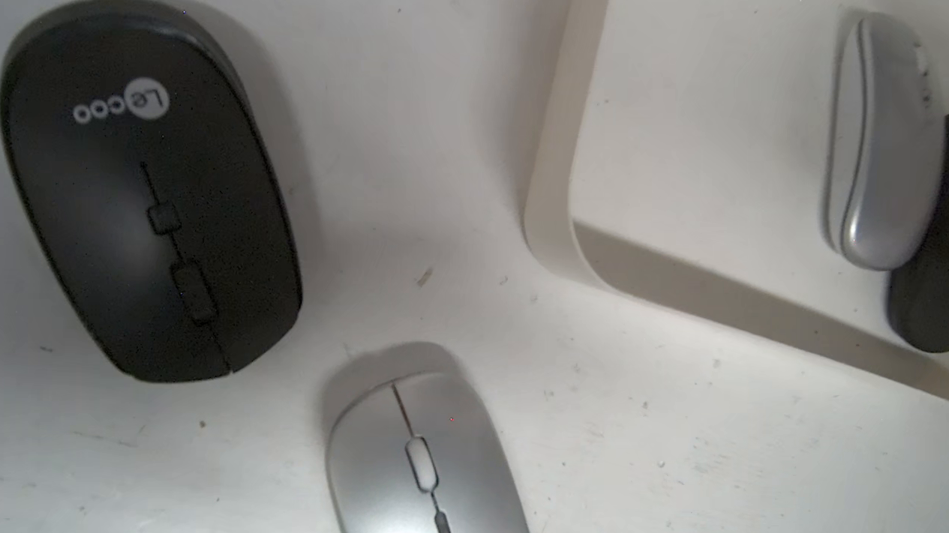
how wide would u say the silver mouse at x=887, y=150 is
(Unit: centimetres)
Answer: 4.9 centimetres or so.
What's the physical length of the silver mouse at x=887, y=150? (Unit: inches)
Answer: It's about 4.3 inches long.
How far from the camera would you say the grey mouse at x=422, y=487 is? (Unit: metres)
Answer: It's about 0.155 metres away.
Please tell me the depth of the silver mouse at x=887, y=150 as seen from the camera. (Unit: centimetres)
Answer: Roughly 22.0 centimetres from the viewpoint.
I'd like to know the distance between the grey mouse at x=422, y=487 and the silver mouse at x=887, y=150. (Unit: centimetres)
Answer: That's roughly 23.9 centimetres.
